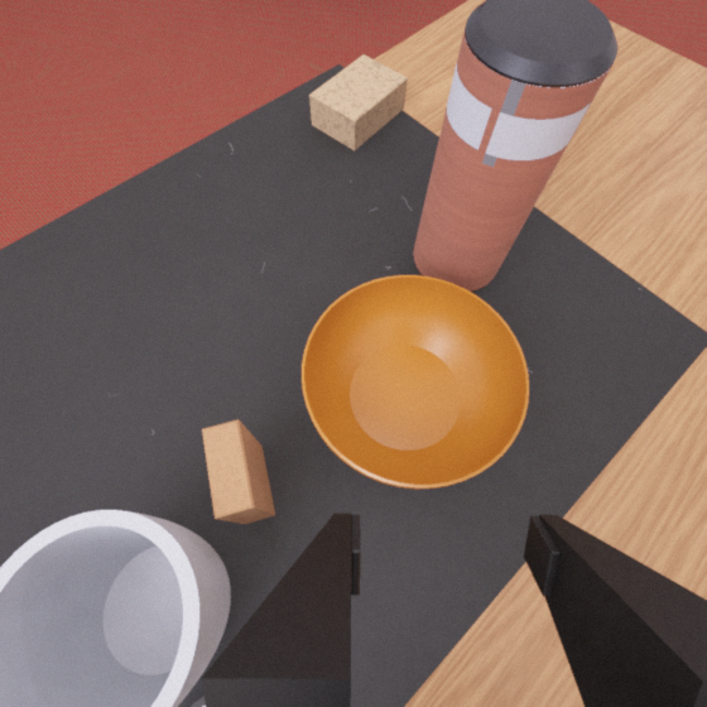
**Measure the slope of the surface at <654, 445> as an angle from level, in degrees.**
0

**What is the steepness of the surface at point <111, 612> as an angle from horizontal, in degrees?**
0

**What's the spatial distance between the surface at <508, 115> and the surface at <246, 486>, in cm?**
16

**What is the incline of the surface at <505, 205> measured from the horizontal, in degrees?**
90

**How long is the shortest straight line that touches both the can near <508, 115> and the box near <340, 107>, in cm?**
9

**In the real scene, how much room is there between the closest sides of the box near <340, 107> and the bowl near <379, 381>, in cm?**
14

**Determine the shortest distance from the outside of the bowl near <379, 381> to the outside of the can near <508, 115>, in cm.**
2

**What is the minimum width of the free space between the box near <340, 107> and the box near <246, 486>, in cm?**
22

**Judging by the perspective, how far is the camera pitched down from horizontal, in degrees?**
66

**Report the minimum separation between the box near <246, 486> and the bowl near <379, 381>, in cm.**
3

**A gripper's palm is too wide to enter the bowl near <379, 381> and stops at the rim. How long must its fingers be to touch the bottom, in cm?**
4

